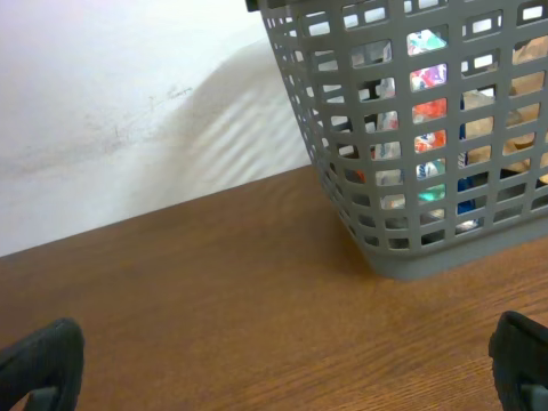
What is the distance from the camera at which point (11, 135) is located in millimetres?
558

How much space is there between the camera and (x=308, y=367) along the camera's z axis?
295mm

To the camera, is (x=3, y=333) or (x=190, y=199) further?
(x=190, y=199)

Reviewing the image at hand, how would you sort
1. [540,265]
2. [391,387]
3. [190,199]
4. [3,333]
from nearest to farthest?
[391,387] < [540,265] < [3,333] < [190,199]

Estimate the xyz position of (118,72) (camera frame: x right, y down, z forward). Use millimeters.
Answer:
(-217, -187, 538)

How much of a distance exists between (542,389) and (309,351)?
0.811ft

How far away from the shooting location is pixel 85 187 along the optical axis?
606mm

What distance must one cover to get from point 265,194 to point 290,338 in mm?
291

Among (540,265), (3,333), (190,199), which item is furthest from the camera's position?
(190,199)

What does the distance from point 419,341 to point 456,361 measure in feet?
0.100

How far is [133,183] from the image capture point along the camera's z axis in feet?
2.006

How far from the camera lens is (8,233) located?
0.624 m

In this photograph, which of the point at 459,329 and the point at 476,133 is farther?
the point at 459,329

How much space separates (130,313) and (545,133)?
43.0 centimetres

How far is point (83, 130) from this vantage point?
56.7 cm

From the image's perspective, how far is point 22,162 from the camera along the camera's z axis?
576mm

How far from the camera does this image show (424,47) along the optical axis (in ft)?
0.743

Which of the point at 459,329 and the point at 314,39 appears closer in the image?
the point at 314,39

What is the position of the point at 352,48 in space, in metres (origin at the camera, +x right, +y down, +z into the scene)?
(0.047, -0.095, 0.221)

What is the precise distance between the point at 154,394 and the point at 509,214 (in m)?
0.345

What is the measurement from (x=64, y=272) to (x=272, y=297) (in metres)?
0.329

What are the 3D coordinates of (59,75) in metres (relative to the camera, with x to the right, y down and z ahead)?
(-0.292, -0.178, 0.531)

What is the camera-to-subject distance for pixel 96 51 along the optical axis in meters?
0.523
